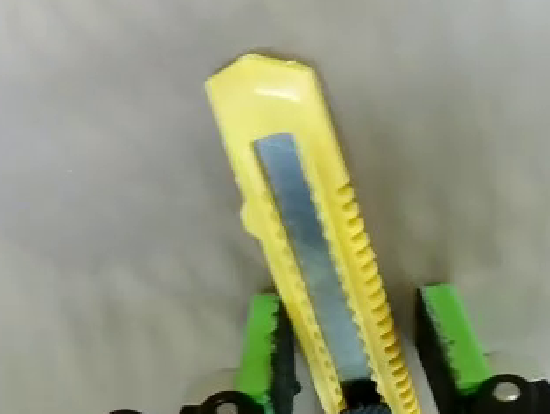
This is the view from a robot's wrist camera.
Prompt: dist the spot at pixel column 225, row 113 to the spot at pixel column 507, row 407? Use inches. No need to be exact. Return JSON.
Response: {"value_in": 3}

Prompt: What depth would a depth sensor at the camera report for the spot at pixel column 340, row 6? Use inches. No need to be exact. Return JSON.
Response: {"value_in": 5}

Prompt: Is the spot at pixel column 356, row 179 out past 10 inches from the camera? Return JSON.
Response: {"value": false}

